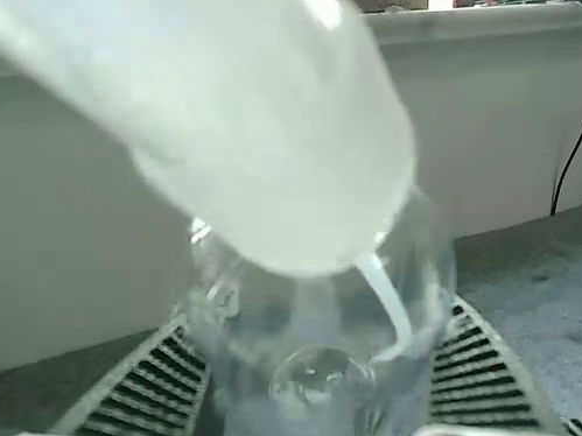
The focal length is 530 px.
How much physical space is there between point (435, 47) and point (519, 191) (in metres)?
0.217

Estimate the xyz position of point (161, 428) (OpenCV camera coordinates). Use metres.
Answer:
(-0.022, 0.036, 0.089)

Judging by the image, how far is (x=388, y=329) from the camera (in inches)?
4.02

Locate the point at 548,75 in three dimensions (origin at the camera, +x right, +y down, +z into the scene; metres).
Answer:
(0.293, -0.163, 0.606)

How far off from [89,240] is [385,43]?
33.0cm

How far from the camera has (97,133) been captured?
0.428 meters

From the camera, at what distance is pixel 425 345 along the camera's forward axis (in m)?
0.102

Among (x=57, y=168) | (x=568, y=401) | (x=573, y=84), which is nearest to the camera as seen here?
(x=568, y=401)

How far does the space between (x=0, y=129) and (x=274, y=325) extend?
14.98 inches

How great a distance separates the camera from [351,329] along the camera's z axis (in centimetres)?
10.1

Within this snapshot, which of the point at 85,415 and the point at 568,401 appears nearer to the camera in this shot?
the point at 85,415

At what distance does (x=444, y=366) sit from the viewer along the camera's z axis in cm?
9.5

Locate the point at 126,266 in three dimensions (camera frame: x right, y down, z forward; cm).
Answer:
(-14.7, 4.3, 46.8)

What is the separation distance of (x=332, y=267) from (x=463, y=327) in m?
0.030

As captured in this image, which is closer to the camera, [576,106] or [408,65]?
[408,65]

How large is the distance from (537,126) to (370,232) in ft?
1.969

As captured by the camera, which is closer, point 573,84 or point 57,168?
point 57,168

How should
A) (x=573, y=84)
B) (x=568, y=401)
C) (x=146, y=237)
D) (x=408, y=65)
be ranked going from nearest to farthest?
1. (x=568, y=401)
2. (x=146, y=237)
3. (x=408, y=65)
4. (x=573, y=84)

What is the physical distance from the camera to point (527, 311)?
0.432 meters

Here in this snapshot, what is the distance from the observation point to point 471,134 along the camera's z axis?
58.6 cm

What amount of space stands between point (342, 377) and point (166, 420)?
3.3cm

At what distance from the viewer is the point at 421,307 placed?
105 millimetres

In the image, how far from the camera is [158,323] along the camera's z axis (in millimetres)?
492
